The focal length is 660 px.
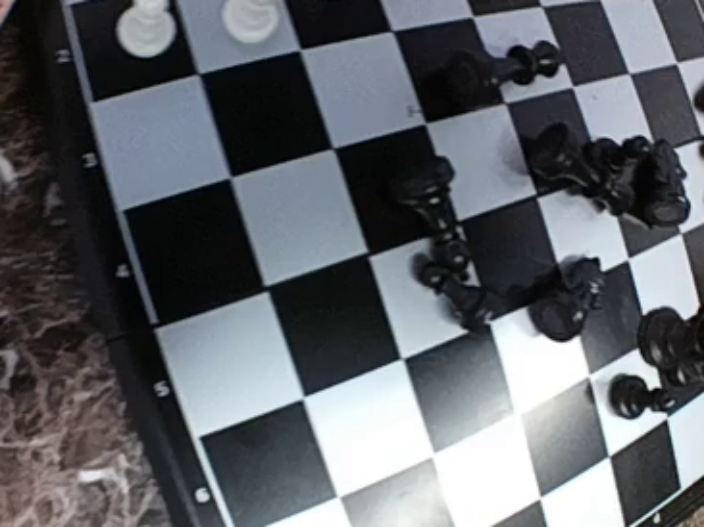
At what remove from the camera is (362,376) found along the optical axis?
18.8cm

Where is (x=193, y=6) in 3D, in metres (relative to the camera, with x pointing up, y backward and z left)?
(0.075, -0.180, 0.046)

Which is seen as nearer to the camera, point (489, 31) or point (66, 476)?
point (66, 476)

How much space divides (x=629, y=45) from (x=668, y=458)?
0.160m

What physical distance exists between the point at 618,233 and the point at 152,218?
0.157m

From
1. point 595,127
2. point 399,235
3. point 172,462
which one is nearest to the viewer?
point 172,462

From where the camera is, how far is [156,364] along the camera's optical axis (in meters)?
0.171

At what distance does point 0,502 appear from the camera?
0.167 metres

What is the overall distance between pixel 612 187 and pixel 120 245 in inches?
6.27

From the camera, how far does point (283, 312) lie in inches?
7.18

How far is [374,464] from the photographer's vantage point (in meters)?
0.188

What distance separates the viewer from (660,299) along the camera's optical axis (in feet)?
0.749

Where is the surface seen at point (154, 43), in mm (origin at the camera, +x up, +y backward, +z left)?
(61, -170, 54)

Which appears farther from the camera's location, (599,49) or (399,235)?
(599,49)

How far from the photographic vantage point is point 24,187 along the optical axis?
0.579 feet

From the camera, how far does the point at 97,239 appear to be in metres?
0.167

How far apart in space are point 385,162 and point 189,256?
64mm

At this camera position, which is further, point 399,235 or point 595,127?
point 595,127

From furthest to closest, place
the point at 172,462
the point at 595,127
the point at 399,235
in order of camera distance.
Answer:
the point at 595,127 > the point at 399,235 > the point at 172,462

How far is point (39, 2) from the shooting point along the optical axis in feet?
0.540

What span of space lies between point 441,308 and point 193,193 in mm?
80

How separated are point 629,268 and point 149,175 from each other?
165mm

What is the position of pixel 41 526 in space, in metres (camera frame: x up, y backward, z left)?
(-0.079, -0.170, 0.091)
